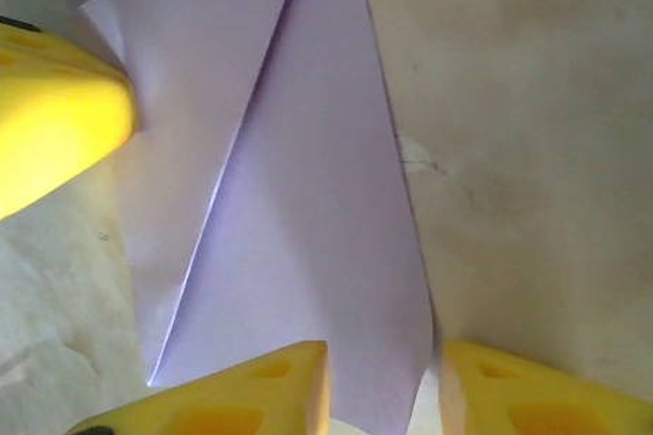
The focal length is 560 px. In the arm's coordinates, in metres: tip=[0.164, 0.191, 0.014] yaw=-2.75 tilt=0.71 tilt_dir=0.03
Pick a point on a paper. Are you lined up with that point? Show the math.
Paper: at (268, 230)
Going straight down, the gripper lands at: (411, 352)
Gap right in the picture: about -0.036 m
Gap up in the picture: about 0.015 m
Picture right, in the arm's axes = (cos(yaw), sin(yaw)) = (cos(-2.75), sin(-2.75)) = (-0.924, -0.382)
Picture up, in the arm's axes = (-sin(yaw), cos(yaw)) = (0.382, -0.924)
Move = gap right * picture right + gap up * picture up = -0.036 * (-0.924, -0.382) + 0.015 * (0.382, -0.924) = (0.039, 0.000) m
Goal = tip + move = (0.164, 0.191) + (0.039, 0.000) = (0.203, 0.191) m
Distance to move = sqrt(0.039^2 + 0.000^2) = 0.039 m
Lined up (within 0.02 m)? 0.039 >= 0.02, so no
